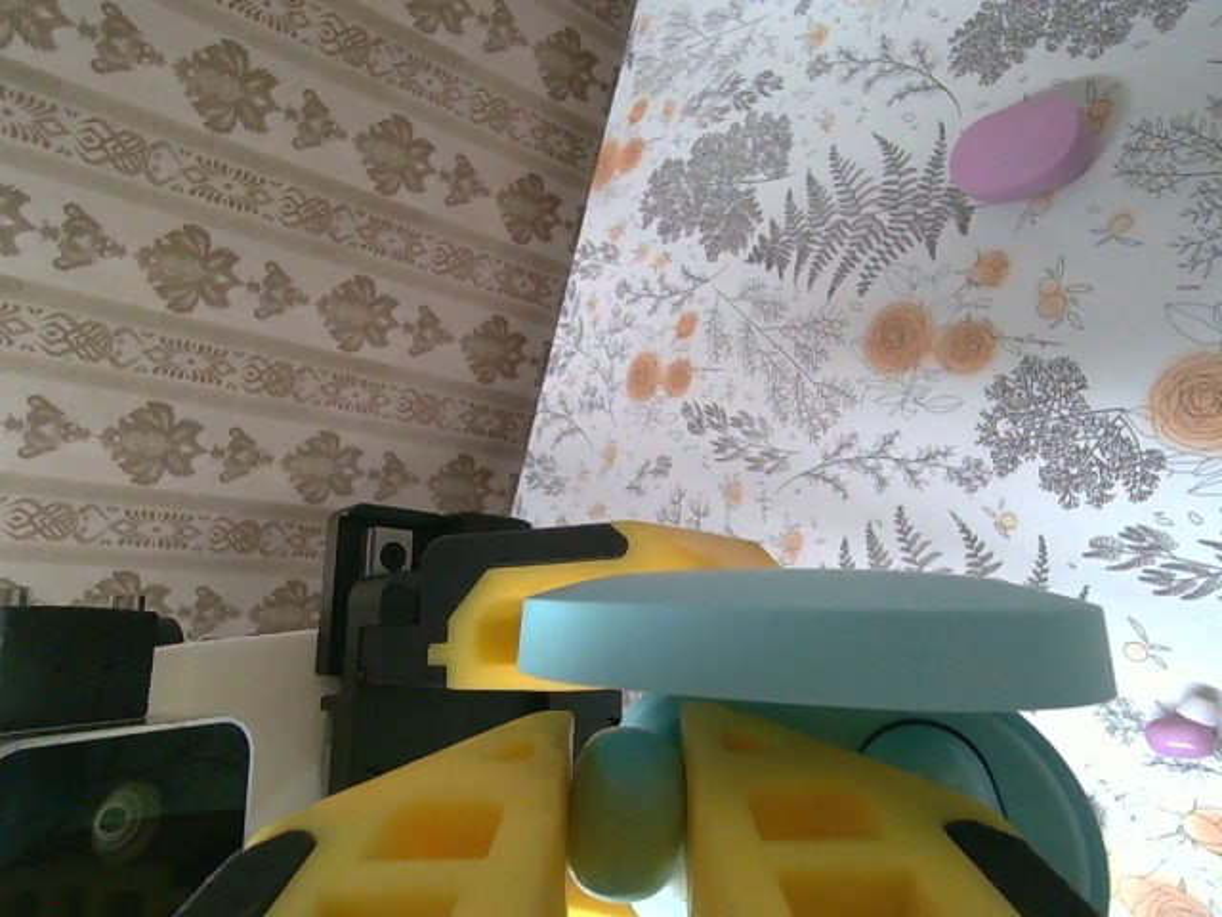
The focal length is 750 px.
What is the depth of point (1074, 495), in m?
0.33
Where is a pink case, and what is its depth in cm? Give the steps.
Position in the image: (1016, 146)
Endpoints: (1002, 110), (1040, 195)
Apparent size = sqrt((1040 - 1002)**2 + (195 - 110)**2) = 93 px
Real size ~ 4.5 cm
Distance from the camera = focal length * real size / apparent size = 750 * 4.5 / 93 = 36.3 cm
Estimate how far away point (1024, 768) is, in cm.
8.0
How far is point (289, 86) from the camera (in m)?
0.59
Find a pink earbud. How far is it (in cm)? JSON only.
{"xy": [1184, 726], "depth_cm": 28.2}
